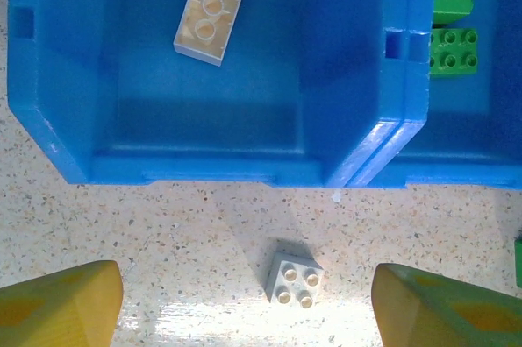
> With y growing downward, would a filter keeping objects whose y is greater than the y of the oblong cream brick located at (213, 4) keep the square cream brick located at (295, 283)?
yes
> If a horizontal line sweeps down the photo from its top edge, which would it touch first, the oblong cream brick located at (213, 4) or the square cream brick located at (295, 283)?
the oblong cream brick
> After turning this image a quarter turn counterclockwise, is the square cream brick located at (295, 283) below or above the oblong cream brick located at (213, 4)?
above
